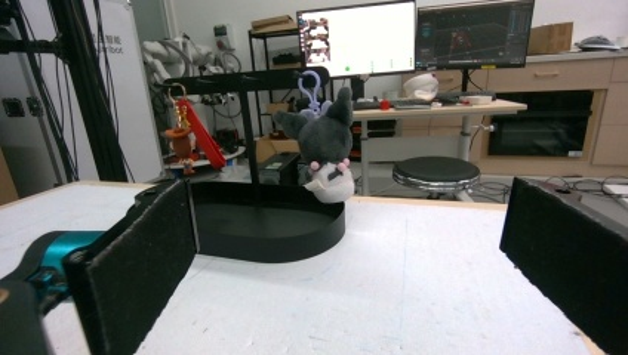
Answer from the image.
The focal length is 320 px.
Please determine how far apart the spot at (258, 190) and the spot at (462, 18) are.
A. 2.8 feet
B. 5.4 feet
B. 5.4 feet
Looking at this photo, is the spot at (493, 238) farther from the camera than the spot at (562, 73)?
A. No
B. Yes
A. No
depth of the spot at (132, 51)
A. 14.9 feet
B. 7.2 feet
B. 7.2 feet
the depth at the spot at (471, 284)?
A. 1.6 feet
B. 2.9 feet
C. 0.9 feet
C. 0.9 feet
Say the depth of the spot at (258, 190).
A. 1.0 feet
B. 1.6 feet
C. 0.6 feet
B. 1.6 feet
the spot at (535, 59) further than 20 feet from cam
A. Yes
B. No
B. No
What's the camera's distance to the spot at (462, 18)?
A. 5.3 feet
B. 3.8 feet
A. 5.3 feet
